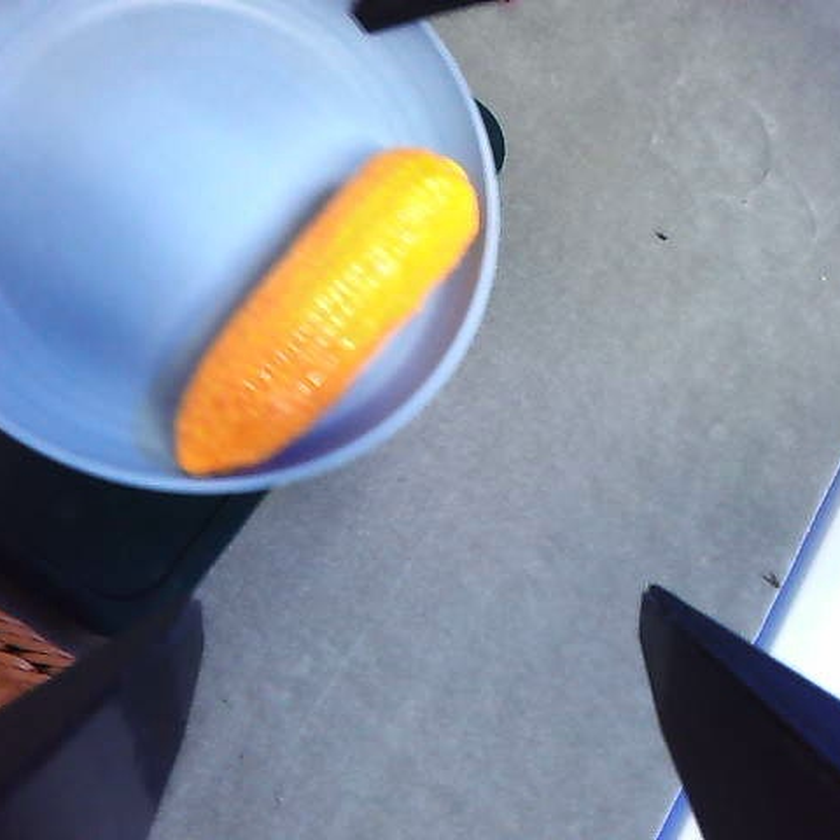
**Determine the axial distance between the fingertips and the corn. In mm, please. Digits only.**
155

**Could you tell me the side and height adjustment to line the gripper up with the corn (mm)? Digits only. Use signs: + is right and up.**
-22, 26

